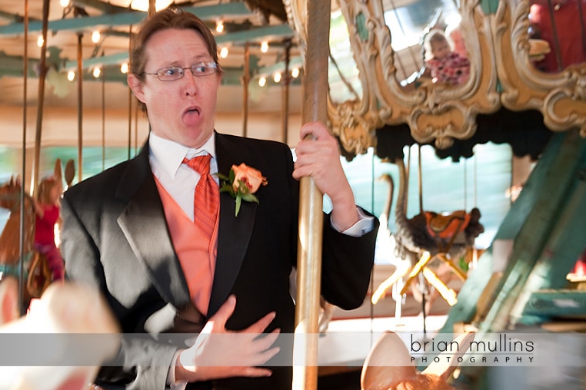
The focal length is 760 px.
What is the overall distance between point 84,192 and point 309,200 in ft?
1.27

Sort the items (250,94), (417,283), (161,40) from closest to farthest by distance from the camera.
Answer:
(161,40) → (250,94) → (417,283)

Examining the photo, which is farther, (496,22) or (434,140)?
(434,140)

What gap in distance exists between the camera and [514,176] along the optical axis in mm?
3658

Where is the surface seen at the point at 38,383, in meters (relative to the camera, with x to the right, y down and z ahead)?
(-0.27, 0.20, 0.81)

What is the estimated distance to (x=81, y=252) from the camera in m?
1.17

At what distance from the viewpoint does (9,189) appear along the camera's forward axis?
2.46m

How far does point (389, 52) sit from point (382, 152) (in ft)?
2.16

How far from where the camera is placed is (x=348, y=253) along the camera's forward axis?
1178mm

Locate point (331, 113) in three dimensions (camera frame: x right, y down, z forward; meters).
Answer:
(0.16, -0.35, 3.22)

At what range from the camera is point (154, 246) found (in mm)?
1156

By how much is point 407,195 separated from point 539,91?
4.16 feet

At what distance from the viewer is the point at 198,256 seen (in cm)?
118

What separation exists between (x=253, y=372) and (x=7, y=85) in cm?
183

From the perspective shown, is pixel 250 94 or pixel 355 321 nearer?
pixel 250 94

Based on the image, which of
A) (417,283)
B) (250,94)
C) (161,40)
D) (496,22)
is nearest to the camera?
(161,40)

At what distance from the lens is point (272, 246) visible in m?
1.22

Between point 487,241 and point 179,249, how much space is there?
2.68m

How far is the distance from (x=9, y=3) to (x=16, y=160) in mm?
606

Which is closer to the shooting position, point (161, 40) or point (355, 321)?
point (161, 40)

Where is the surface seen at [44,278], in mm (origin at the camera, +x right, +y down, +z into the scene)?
(-851, 286, 2597)

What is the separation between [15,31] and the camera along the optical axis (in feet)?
8.79

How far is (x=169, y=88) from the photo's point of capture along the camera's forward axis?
117 centimetres
